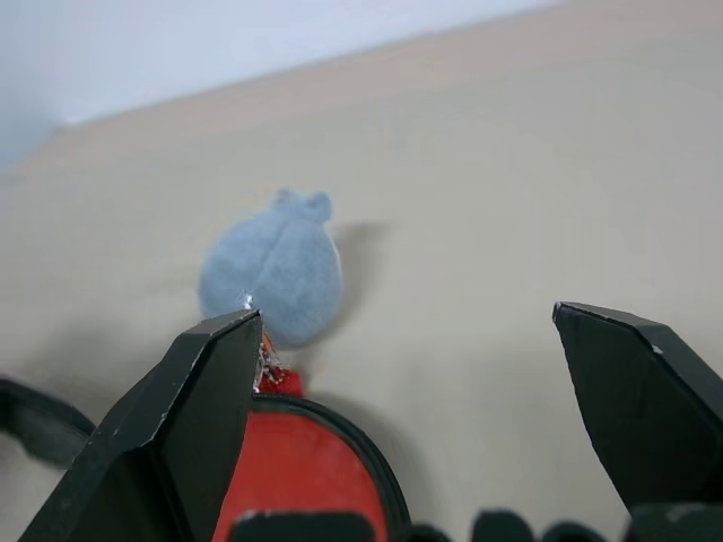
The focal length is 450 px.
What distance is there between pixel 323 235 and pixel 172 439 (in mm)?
161

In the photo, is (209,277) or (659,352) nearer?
(659,352)

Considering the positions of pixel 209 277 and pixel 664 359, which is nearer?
pixel 664 359

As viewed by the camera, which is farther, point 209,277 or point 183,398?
point 209,277

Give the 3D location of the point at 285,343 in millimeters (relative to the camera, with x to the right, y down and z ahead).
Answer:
(-36, 39, 234)

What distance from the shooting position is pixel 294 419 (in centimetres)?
20.3

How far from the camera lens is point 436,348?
8.34 inches

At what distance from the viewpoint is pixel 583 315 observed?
0.09 m

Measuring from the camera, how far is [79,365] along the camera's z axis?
0.27 m

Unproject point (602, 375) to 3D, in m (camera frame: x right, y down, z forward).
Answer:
(0.048, 0.020, 0.084)

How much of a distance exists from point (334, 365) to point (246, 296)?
0.06 metres

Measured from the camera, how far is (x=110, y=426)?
0.200 ft

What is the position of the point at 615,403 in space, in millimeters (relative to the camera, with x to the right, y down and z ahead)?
(48, 25, 80)

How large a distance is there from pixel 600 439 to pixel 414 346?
0.440 ft

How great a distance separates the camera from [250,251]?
222mm

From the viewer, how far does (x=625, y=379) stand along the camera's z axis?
0.08 metres

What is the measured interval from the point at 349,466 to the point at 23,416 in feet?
0.49

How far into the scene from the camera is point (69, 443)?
0.637ft

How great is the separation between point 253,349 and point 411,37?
22.40 inches

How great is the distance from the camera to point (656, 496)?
69mm
